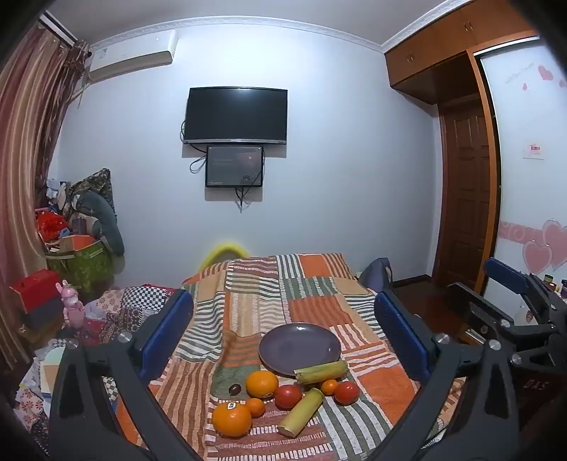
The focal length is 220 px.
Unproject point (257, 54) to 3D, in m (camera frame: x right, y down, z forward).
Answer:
(-0.214, -1.411, 1.335)

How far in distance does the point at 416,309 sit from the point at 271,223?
4.911 ft

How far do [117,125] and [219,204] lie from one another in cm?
111.0

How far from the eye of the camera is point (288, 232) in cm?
163.9

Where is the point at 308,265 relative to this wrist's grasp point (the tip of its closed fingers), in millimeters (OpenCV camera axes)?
(104, 121, 790)

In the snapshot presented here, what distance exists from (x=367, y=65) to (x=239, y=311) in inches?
87.73

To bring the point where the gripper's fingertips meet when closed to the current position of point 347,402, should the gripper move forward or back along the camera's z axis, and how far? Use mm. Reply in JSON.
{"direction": "forward", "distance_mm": 149}

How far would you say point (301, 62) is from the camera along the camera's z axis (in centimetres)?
142.0

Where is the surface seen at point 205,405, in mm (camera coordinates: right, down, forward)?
(-140, 312, 270)

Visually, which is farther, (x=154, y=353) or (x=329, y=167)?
(x=329, y=167)

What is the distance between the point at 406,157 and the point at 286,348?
6.567 ft

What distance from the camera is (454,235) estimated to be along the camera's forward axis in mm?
1701

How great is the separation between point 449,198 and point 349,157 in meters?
1.208

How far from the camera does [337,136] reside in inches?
62.78

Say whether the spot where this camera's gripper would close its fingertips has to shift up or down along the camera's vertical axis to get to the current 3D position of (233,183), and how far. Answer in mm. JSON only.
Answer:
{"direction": "up", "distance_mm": 342}

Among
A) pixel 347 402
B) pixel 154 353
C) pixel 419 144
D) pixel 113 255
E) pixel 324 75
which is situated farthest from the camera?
pixel 419 144

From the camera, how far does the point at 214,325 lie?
1.817 ft

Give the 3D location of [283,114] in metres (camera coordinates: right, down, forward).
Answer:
(-0.007, -0.821, 1.416)

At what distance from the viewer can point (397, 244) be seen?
190.3cm

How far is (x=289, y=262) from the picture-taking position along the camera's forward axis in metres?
0.924

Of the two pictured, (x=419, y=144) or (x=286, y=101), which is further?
(x=419, y=144)

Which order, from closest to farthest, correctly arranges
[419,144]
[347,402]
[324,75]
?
[347,402], [324,75], [419,144]

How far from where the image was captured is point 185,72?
1.242 metres

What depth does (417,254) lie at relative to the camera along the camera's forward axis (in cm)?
200.6

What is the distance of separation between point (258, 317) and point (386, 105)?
2033 millimetres

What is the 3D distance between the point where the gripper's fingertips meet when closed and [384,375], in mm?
401

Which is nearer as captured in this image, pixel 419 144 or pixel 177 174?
pixel 177 174
